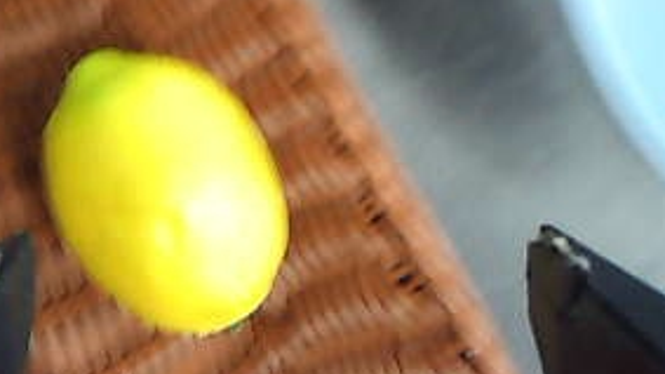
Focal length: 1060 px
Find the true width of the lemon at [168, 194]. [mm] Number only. 63
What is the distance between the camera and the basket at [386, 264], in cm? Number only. 29.7
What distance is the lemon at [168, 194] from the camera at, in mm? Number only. 263
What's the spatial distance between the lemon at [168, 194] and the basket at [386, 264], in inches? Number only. 2.8
